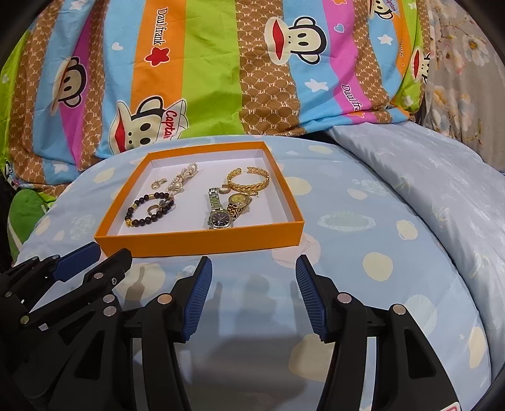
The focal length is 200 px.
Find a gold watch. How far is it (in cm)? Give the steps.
Pixel: (239, 200)
Edges: (228, 212), (245, 193)
Size in pixels = sqrt((245 - 228)^2 + (212 - 193)^2) = 25 px
Physical size ≈ 2.9 cm
Distance from the camera = focal length * physical size / size in pixels = 200 * 2.9 / 25 = 23.2 cm
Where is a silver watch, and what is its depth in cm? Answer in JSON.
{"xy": [220, 218], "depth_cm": 19.9}
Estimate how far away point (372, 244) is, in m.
0.180
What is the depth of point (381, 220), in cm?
20.9
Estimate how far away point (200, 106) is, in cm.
40.5
